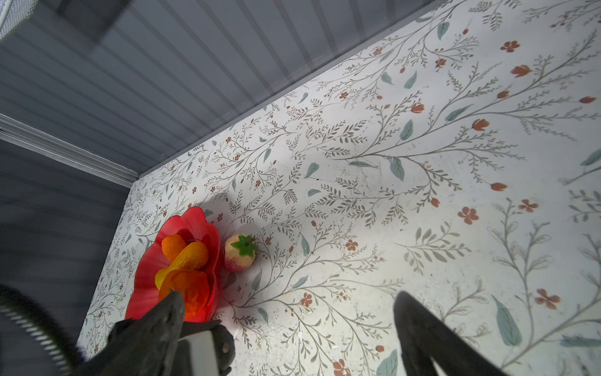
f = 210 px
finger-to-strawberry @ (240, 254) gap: 237 millimetres
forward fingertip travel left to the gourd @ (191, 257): 223 millimetres
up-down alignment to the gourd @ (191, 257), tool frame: Down: 194 millimetres
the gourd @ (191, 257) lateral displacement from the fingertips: Left: 172 millimetres
